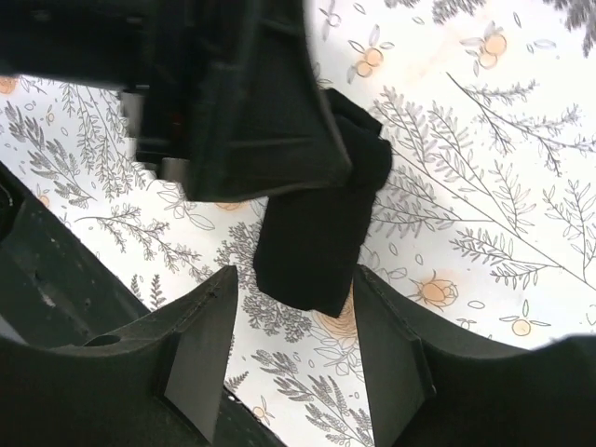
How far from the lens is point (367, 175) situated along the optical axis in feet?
0.599

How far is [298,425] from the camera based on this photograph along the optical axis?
0.249 metres

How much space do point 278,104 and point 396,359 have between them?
96 mm

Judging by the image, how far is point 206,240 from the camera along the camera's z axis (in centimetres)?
25.1

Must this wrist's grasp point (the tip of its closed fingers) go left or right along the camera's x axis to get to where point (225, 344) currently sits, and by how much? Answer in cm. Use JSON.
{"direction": "left", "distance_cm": 2.3}

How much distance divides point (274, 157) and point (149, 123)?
1.94 inches

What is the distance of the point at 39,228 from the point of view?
0.300 metres

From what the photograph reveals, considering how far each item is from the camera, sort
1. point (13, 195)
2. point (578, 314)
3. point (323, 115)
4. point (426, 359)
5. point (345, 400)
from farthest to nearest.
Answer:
point (13, 195) → point (345, 400) → point (578, 314) → point (323, 115) → point (426, 359)

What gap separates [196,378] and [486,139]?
18.0cm

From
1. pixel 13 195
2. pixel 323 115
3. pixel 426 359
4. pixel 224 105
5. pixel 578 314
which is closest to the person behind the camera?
pixel 426 359

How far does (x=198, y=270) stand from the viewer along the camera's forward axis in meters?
0.256

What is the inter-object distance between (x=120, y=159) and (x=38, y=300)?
15.4 centimetres

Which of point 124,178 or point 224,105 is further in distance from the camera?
point 124,178

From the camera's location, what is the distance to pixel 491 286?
0.655 feet

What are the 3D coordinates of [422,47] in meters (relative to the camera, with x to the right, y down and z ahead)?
(0.066, -0.096, 0.193)

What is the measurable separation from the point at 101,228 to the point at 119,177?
1.74 inches

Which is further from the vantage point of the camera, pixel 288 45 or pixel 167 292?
pixel 167 292

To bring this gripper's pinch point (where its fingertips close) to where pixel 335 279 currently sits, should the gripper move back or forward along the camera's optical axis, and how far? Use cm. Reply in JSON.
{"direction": "forward", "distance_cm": 4.8}

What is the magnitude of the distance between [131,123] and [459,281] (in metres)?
0.180

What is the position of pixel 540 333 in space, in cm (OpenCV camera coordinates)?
(13.1, 5.7, 19.5)

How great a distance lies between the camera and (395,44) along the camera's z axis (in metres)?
0.197

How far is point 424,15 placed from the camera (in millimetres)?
191

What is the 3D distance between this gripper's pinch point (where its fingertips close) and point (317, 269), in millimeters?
48

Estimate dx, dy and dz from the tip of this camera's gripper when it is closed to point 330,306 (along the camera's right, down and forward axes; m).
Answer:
(0.019, 0.025, 0.053)

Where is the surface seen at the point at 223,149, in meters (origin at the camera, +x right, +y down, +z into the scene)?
(-0.025, -0.026, 0.121)

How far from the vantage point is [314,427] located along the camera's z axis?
0.806ft

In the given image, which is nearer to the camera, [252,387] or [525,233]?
[525,233]
